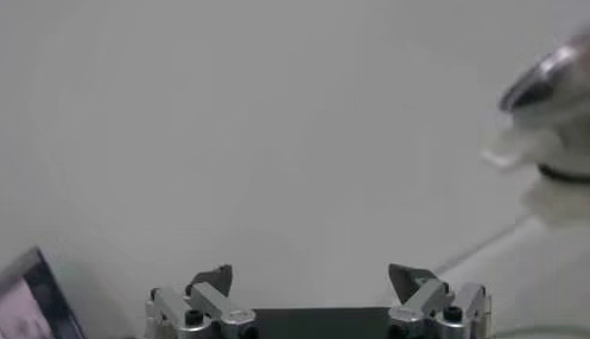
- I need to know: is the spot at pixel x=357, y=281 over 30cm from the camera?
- yep
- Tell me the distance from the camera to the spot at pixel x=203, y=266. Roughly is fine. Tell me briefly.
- The camera is 73cm from the spot at pixel x=203, y=266.
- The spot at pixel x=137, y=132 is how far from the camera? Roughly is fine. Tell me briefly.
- About 72cm from the camera.
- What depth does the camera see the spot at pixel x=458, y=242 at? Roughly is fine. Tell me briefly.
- Roughly 65cm from the viewpoint.
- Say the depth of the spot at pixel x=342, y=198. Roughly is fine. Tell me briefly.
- Around 67cm.
